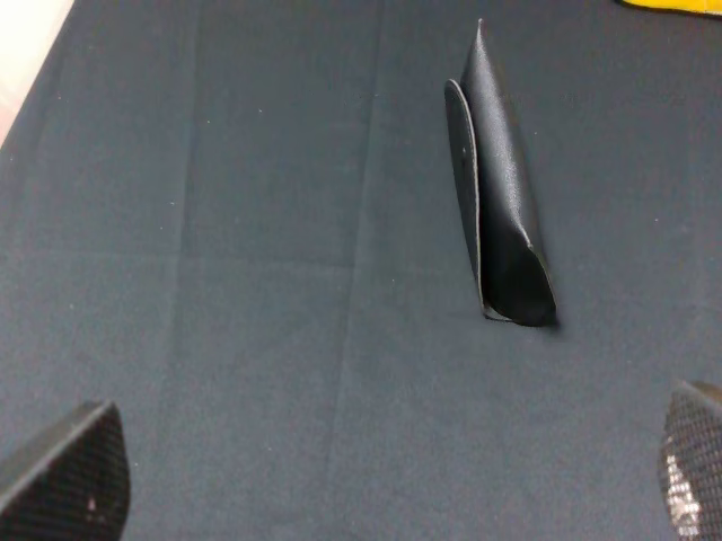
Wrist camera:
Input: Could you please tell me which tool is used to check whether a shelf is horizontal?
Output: A spirit level
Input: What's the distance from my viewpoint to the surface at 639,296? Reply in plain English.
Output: Maybe 398 mm.
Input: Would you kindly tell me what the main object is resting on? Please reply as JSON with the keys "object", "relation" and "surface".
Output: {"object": "black pouch-like item", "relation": "on", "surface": "dark creased fabric-like surface"}
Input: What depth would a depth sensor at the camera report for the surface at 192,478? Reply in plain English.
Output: The surface at 192,478 sits about 337 mm away.
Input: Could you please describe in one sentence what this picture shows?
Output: A folded black pouch-like item with a leathery look rests on a dark, creased fabric-like surface, with textured gripper tips at the lower corners and a bit of something yellow at the top right.
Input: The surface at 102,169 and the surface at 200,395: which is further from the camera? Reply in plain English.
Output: The surface at 102,169 lies farther out.
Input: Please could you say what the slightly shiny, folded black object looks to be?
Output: A leathery pouch or case
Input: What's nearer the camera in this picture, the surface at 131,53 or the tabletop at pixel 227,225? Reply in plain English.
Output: Looks like the tabletop at pixel 227,225.
